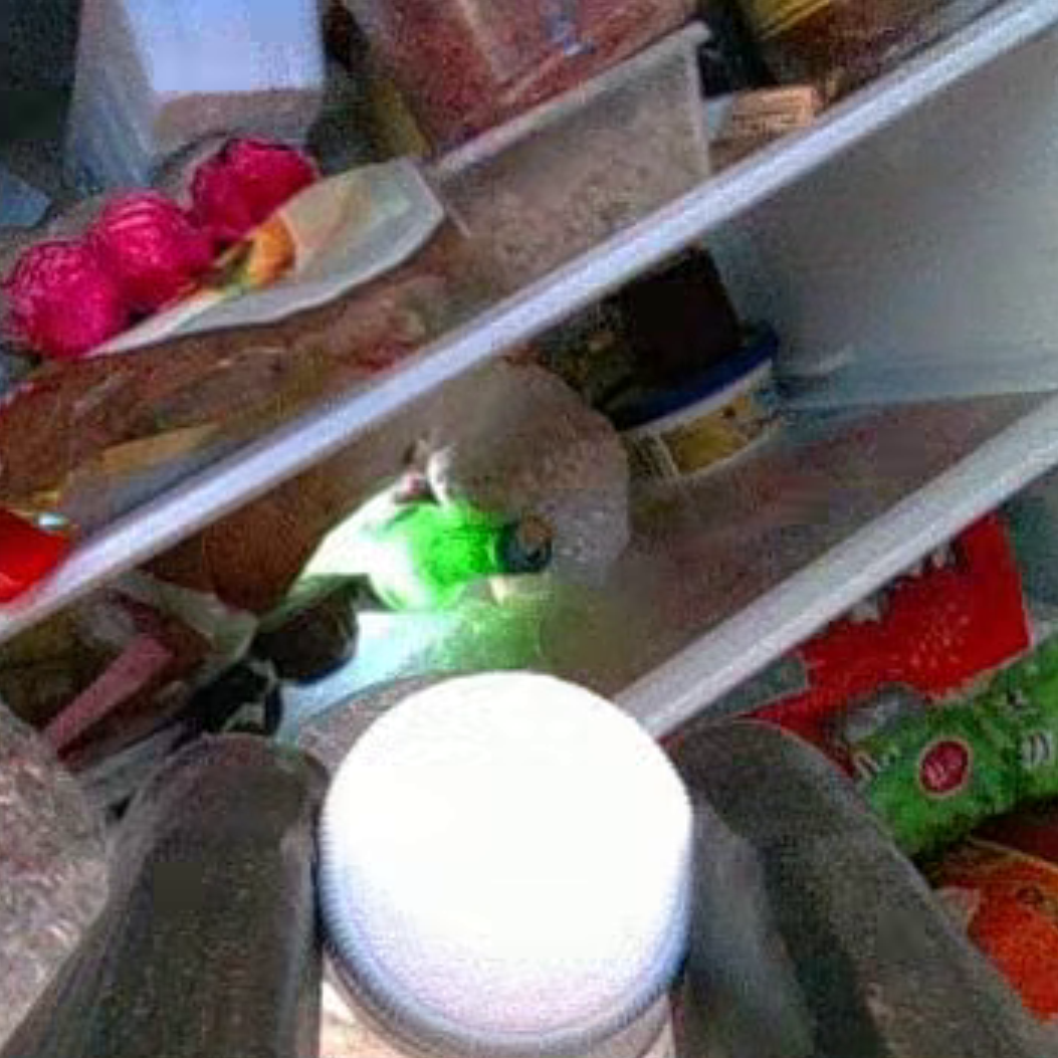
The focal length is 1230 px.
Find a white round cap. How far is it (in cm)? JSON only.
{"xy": [504, 821], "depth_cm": 8.9}
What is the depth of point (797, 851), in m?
0.076
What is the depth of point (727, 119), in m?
0.454
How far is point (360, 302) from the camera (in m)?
0.346
